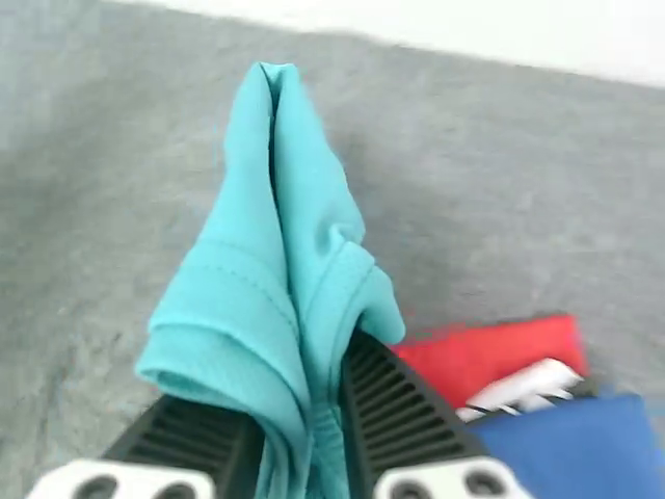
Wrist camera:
Which is further off, point x=495, y=179 or point x=348, y=312?
Answer: Point x=495, y=179 lies farther out.
Can you tell how far point x=12, y=469 is from the camera?
Answer: Somewhere near 25.1 centimetres.
I'd like the distance from the camera to point x=170, y=113.
Answer: Looks like 34.7 centimetres.
the depth at point x=629, y=212?
Answer: 39.3 centimetres, roughly.
How long would a straight line from point x=495, y=179 to point x=114, y=316 be?
Answer: Approximately 29.6 centimetres.
I'd like the distance from the camera to point x=114, y=316.
Answer: The depth is 28.9 centimetres.
